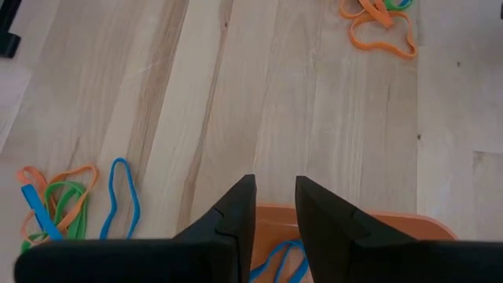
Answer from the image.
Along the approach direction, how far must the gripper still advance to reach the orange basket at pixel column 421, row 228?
approx. 0.031 m

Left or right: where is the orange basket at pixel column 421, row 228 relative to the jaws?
right

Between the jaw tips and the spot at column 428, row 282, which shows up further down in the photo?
the spot at column 428, row 282

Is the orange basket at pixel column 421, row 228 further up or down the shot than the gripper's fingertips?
down

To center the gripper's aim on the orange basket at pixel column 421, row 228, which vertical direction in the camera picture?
down

